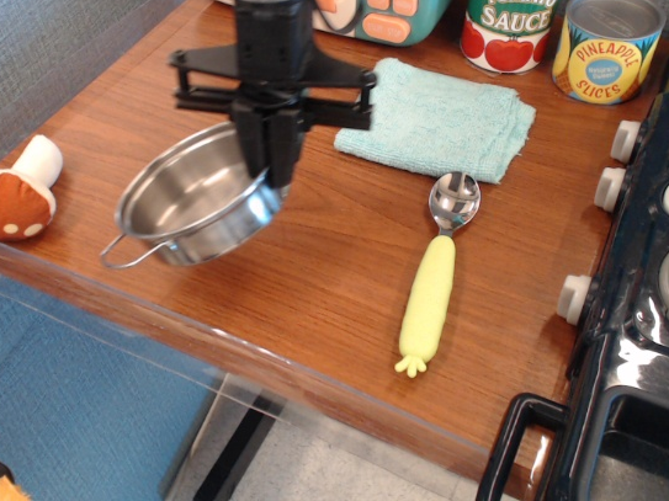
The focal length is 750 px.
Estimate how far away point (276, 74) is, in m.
0.353
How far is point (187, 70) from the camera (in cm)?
37.3
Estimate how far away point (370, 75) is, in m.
0.359
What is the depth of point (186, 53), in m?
0.369
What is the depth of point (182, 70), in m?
0.371
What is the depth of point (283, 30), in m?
0.337
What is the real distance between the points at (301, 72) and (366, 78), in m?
0.032
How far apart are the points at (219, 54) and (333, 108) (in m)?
0.062
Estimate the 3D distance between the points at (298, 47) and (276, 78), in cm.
1.8
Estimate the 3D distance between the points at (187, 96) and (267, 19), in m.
0.069
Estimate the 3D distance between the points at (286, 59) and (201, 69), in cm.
4.5
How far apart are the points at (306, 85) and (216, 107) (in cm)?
5.3
